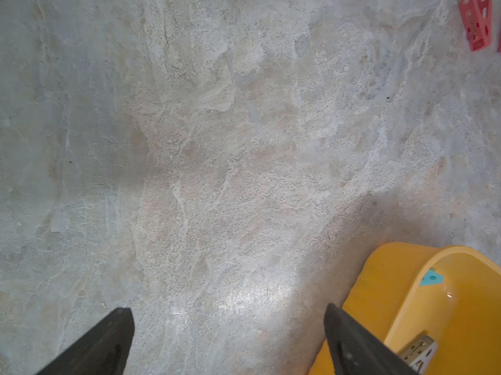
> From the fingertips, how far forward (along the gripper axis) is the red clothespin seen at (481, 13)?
approximately 23.0 cm
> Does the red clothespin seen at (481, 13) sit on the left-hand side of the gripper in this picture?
no
